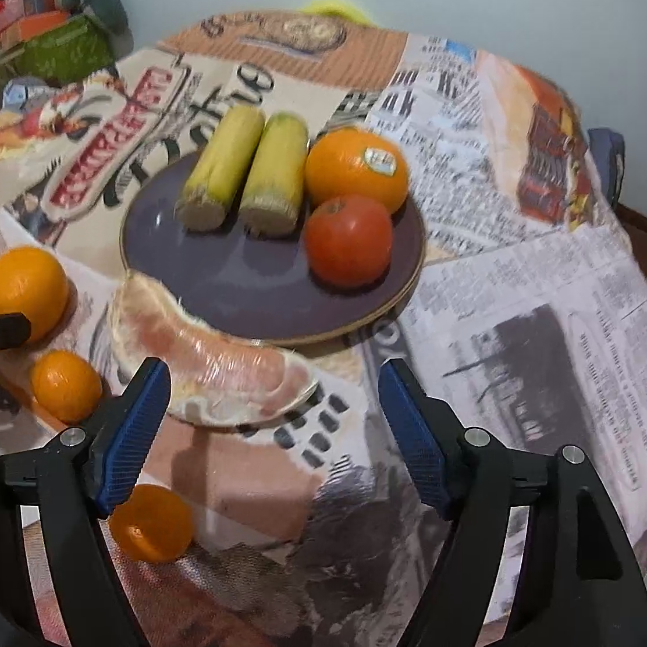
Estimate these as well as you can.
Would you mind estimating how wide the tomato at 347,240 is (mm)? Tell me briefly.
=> In reality, the tomato at 347,240 is 47 mm wide.
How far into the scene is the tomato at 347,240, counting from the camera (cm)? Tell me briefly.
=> The tomato at 347,240 is at a depth of 17.4 cm.
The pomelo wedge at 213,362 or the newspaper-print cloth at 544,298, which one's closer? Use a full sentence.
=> The newspaper-print cloth at 544,298 and the pomelo wedge at 213,362 differ in depth, and the closer of them is the pomelo wedge.
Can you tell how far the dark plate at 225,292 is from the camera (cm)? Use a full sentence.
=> The estimated depth of the dark plate at 225,292 from the camera is 20.2 cm.
